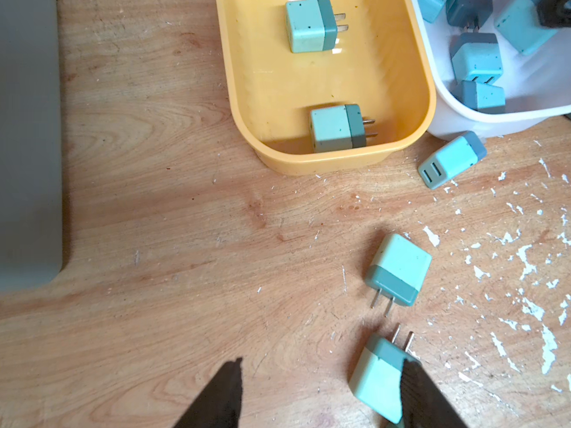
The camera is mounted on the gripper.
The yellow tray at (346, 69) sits 30.0 centimeters from the camera.
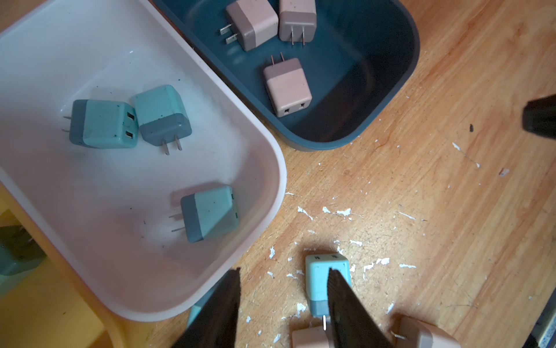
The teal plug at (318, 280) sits 18.1 centimeters from the camera.
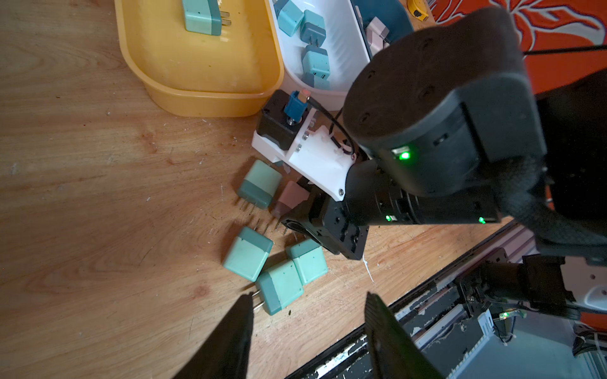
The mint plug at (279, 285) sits 23.6 centimeters from the camera.
